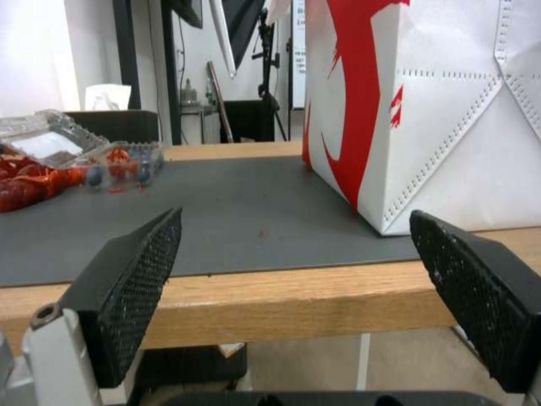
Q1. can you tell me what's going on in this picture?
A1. a gripper with two black textured fingers faces a table with a grey mat, where a white and red bag stands on the right and clear plastic containers and something shiny and red sit on the left, with stands and other equipment behind.

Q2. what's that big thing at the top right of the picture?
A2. it's a white bag with stitched seams and a bold red design.

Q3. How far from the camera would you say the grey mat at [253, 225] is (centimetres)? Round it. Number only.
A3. 26

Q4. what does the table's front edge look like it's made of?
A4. it looks like it's made of light-coloured wood.

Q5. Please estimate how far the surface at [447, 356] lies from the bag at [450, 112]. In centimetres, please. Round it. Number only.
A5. 136

